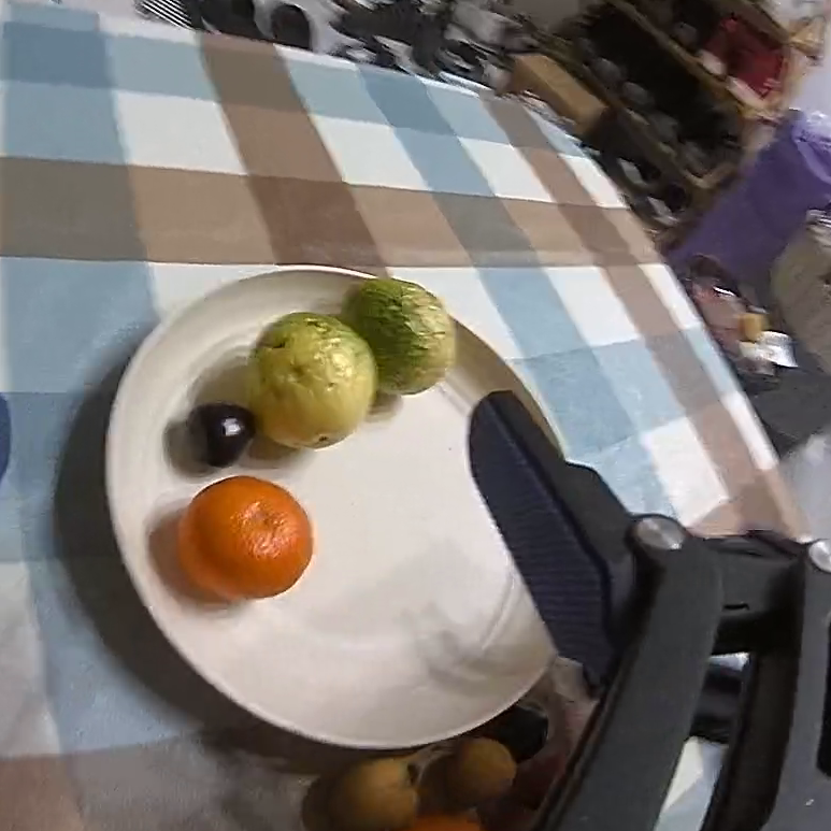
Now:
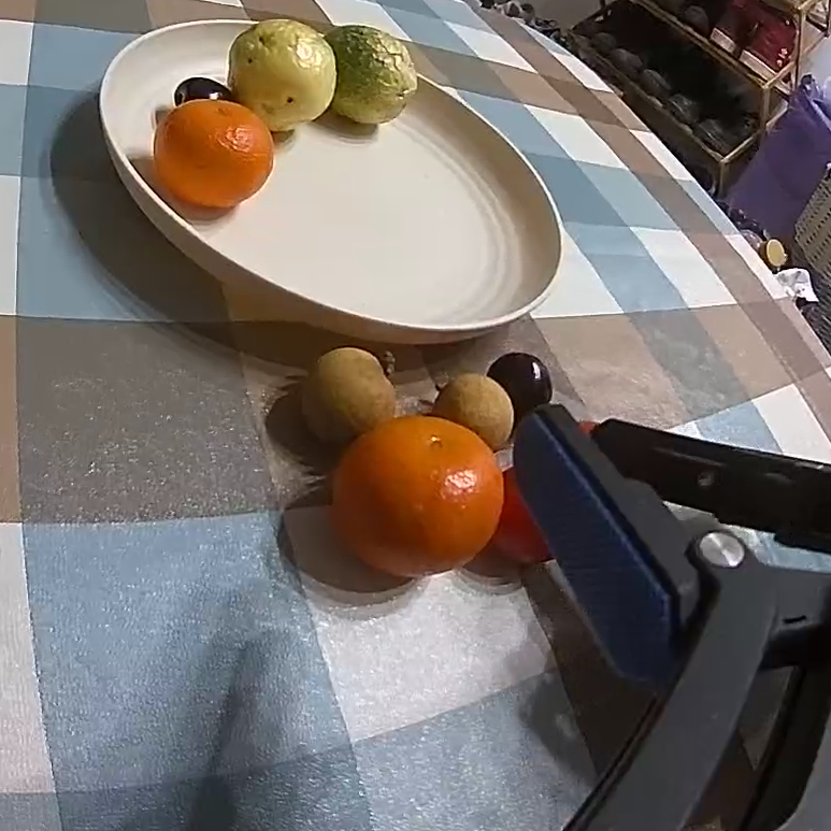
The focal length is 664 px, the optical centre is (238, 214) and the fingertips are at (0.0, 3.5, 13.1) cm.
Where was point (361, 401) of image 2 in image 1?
[383, 811]
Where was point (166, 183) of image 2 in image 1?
[189, 576]
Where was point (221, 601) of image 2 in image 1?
out of view
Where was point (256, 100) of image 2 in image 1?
[284, 438]
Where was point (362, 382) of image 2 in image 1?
[385, 797]
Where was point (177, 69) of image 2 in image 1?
[189, 356]
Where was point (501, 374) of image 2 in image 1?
[508, 733]
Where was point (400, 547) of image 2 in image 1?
out of view
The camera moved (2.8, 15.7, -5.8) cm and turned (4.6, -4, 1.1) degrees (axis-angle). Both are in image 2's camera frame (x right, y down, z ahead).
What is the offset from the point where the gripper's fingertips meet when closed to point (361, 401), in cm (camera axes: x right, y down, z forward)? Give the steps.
Match in image 1: (383, 811)
Lens distortion: too large to triangulate
Depth by eye ≈ 18.8 cm
Right of the camera ≈ 3.6 cm
Down from the camera ≈ 5.5 cm
Offset = (right, down, depth) − fingertips = (3.6, 5.5, 18.8) − (0.0, 3.5, 13.1) = (3.6, 2.0, 5.7) cm
Between the fingers? no
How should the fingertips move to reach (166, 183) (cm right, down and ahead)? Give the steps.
Match in image 1: (189, 576)
Lens distortion: too large to triangulate
Depth by eye ≈ 25.8 cm
Right of the camera = (x − centre x) × depth ÷ focal length = (166 − 238) × 25.8 ÷ 664 = -2.8 cm
Down from the camera = (y − centre y) × depth ÷ focal length = (183 − 214) × 25.8 ÷ 664 = -1.2 cm
Offset = (right, down, depth) − fingertips = (-2.8, -1.2, 25.8) − (0.0, 3.5, 13.1) = (-2.8, -4.7, 12.7) cm
Between the fingers? no
